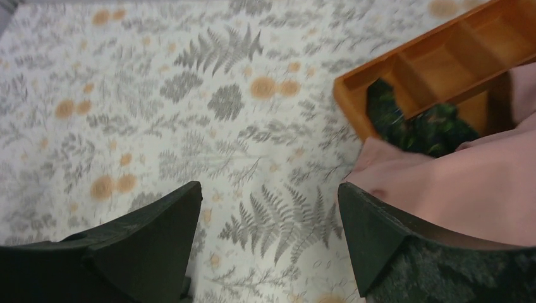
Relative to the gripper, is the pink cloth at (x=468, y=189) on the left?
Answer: no
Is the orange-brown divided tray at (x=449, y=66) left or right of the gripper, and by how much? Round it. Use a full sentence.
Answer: Taken left-right from the claw, the orange-brown divided tray is located 24 cm to the right.
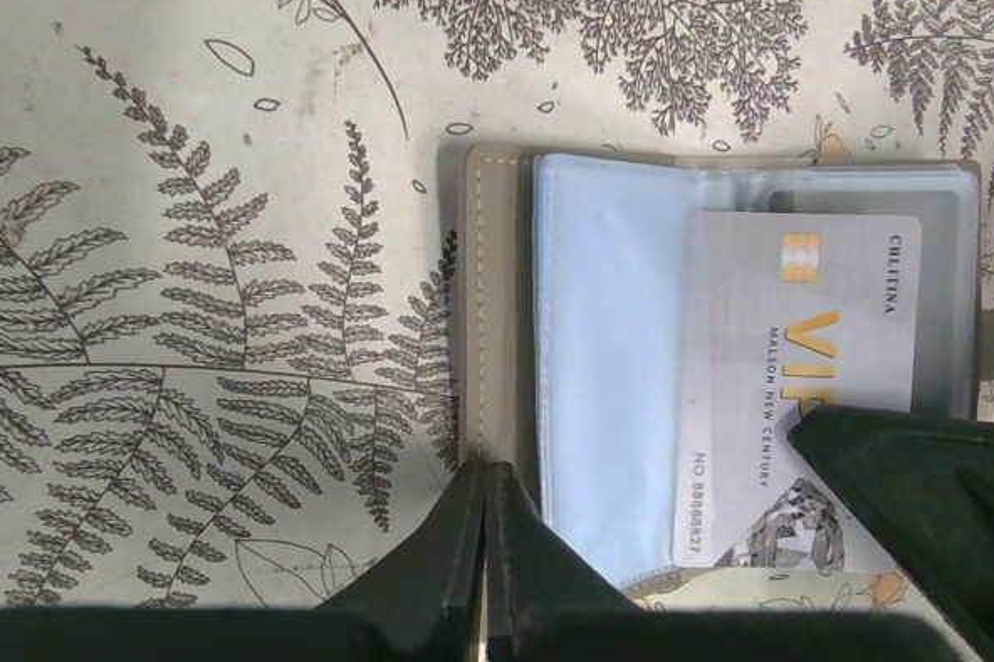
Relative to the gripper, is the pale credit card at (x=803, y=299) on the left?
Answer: no
